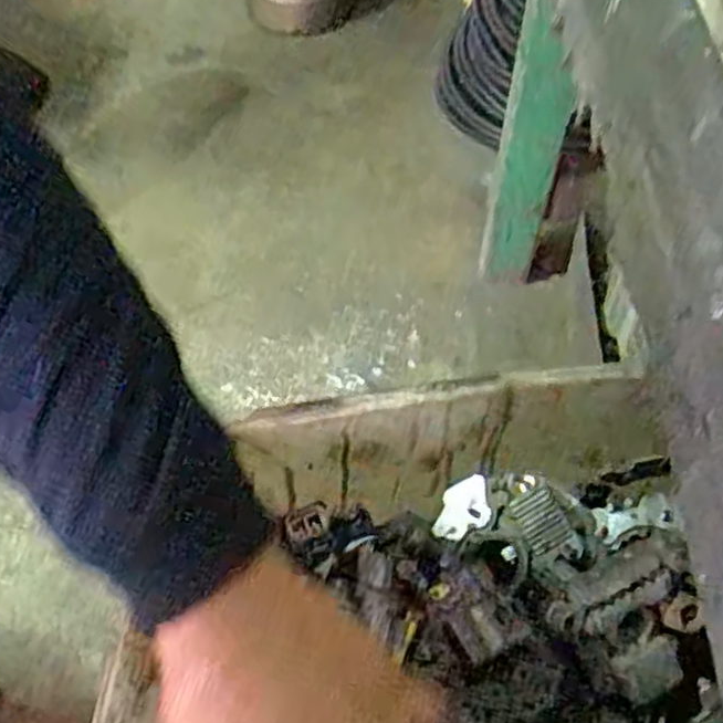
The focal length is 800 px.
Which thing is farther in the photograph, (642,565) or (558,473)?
(558,473)

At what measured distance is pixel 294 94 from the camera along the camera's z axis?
1.432 meters

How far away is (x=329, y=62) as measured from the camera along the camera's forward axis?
5.137 ft

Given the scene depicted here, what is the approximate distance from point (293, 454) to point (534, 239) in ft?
2.348

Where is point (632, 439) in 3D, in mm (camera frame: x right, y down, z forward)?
(184, 57, 552)

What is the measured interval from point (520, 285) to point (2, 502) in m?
0.745

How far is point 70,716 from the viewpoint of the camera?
76.7cm

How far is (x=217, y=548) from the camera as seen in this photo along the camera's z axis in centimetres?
29.8

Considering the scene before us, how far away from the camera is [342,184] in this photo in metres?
1.383

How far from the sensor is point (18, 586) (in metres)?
0.850

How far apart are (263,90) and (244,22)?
0.752 feet

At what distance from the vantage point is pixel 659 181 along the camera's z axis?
53.5cm

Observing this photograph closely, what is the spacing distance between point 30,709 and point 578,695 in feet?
1.956

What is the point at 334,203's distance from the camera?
1.342 m

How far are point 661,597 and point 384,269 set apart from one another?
2.691 feet

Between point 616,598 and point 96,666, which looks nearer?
point 616,598

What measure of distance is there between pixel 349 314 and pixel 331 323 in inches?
1.16

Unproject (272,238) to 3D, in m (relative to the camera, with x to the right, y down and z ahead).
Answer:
(-0.145, -0.187, 1.309)

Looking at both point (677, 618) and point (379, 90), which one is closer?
point (677, 618)

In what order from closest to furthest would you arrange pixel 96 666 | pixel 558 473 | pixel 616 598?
pixel 616 598 → pixel 558 473 → pixel 96 666

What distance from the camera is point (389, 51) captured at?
5.048 ft

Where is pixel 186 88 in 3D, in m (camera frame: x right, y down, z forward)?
(-0.308, -0.459, 1.460)

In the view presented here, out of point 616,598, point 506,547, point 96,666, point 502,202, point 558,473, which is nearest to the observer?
point 616,598
